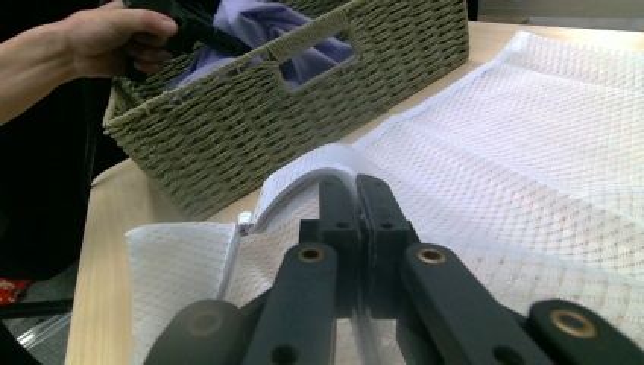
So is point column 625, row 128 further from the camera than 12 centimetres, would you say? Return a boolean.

True

